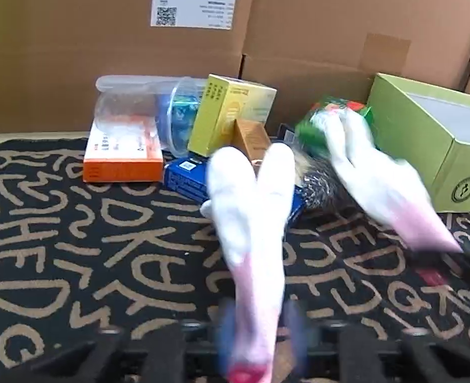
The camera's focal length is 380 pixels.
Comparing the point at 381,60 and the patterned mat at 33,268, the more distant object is the point at 381,60.
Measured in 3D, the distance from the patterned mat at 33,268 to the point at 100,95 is 0.182m.
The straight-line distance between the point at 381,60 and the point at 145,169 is 0.308m.
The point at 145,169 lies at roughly 0.298m from the camera.
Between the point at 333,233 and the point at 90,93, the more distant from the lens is the point at 90,93.
